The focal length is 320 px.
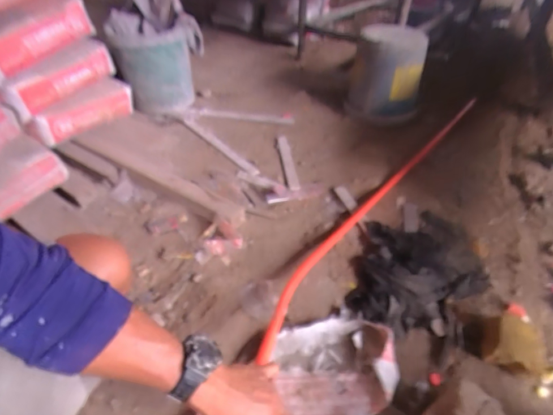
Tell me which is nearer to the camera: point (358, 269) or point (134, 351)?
point (134, 351)

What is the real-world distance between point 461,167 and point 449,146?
13.4 cm

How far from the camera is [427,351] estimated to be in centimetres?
70.5

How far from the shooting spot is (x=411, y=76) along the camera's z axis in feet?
4.482

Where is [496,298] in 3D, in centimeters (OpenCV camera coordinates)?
(54.5, 22.6, 79.1)

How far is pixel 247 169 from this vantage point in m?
1.275

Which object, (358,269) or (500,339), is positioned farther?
(358,269)

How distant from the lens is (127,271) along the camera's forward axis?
0.470 meters

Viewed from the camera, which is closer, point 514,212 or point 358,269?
point 358,269

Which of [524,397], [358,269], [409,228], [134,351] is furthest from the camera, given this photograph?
[409,228]

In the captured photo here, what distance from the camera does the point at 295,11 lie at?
1981mm

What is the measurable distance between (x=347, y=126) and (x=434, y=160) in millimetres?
390

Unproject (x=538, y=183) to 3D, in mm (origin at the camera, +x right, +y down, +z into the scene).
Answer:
(937, -86, 1127)

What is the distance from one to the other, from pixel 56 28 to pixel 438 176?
51.74 inches

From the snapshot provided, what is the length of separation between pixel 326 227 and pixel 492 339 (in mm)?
482

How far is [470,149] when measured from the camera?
1245 millimetres

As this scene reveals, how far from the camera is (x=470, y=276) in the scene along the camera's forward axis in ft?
2.685

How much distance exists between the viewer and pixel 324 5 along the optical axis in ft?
6.820

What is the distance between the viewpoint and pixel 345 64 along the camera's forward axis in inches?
75.78

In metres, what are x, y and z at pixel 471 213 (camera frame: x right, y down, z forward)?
(0.620, 0.019, 1.012)

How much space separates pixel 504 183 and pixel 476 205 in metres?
0.208

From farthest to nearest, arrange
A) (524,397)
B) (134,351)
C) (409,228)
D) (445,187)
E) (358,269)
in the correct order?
(445,187) → (409,228) → (358,269) → (524,397) → (134,351)

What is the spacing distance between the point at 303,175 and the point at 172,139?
588 mm
